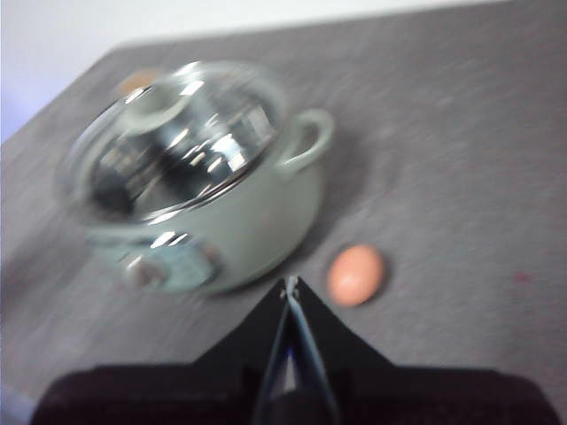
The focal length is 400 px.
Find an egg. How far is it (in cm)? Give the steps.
Pixel: (356, 274)
Edge pixels: (333, 259), (377, 292)
Size in pixels = √((377 − 333)² + (292 − 259)²) = 55 px
True size ≈ 4.8 cm
Depth = focal length × true size / size in pixels = 400 × 4.8 / 55 = 34.9 cm
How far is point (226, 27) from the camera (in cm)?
89.0
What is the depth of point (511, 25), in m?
0.583
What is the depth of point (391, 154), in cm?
48.1
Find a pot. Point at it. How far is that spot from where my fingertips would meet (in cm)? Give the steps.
Where the fingertips would meet: at (290, 288), depth ≈ 13.4 cm
Pot: at (239, 221), depth ≈ 33.2 cm
Forward = object depth − fingertip depth = 33.2 − 13.4 = 19.8 cm
Right of the fingertips ≈ -4.2 cm
Down from the fingertips ≈ -1.7 cm
Straight-line distance = √(forward² + right² + down²) = √(19.8² + (-4.2)² + (-1.7)²) = 20.3 cm
